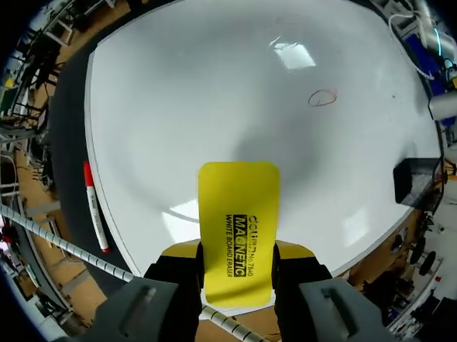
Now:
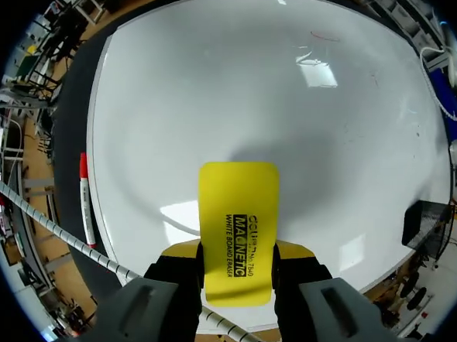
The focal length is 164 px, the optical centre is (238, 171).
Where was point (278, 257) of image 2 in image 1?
on the gripper
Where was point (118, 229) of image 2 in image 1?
[130, 227]
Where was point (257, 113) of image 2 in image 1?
[242, 100]
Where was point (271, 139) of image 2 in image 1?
[258, 121]
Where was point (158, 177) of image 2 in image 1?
[161, 171]
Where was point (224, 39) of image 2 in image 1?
[203, 38]
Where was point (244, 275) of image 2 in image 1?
moved
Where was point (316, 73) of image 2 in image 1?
[292, 56]
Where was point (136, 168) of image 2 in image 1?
[140, 166]
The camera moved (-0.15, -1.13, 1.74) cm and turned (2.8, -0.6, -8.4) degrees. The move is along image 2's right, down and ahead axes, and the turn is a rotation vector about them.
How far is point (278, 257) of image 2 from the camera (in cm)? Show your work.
Match in image 1: it moves with the camera, so can't triangulate
Depth by eye ~ 7.8 cm
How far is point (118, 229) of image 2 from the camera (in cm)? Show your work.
Match in image 1: (130, 227)
Lens distortion: too large to triangulate
Depth by eye ~ 15.9 cm
